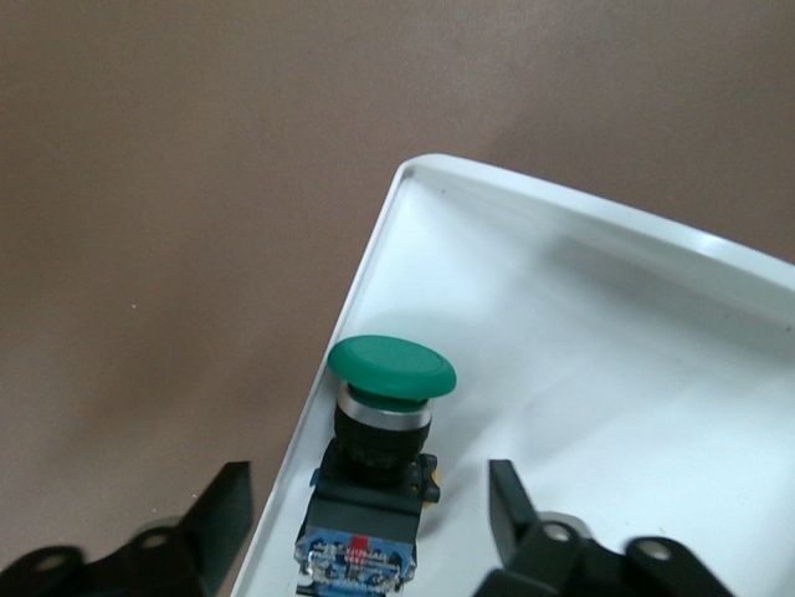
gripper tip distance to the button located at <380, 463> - 3 centimeters
